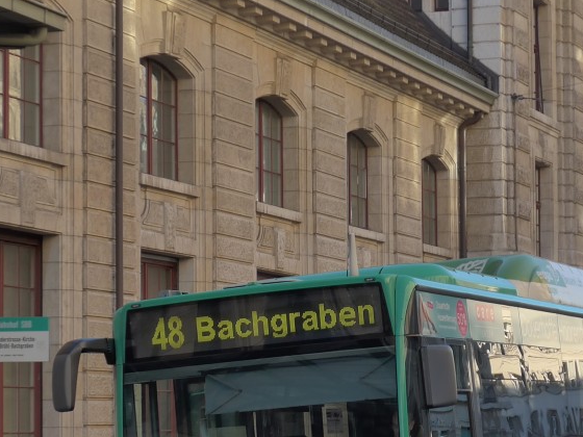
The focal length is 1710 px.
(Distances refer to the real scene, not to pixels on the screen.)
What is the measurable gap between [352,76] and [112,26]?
7.66 meters

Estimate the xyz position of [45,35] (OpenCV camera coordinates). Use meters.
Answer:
(-1.74, -1.29, 12.27)

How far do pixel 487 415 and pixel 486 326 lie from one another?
82 cm

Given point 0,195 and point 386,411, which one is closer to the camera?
point 386,411

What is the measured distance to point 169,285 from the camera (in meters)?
25.2

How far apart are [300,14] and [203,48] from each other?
2.48 meters

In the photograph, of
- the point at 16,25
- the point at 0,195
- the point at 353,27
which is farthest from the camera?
the point at 353,27

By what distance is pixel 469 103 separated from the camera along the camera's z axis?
34253 mm

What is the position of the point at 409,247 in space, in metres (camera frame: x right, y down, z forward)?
(2.23, 0.54, 32.18)

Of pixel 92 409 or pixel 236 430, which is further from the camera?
pixel 92 409

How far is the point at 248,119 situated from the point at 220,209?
177 cm

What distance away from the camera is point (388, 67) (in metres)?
30.8

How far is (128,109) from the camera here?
23563 mm

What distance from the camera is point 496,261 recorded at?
670 inches

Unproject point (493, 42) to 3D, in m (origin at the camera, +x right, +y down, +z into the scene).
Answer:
(4.24, -3.70, 35.74)

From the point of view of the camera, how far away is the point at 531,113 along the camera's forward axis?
122 feet

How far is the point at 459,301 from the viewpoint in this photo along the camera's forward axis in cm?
1379

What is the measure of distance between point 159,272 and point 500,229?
12.1 metres

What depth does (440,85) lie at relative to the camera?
3283 centimetres

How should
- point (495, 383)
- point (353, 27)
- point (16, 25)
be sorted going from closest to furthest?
point (16, 25) → point (495, 383) → point (353, 27)

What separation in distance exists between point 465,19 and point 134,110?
13.7 meters

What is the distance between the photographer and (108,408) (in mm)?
22671

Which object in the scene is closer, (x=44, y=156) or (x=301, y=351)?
(x=301, y=351)
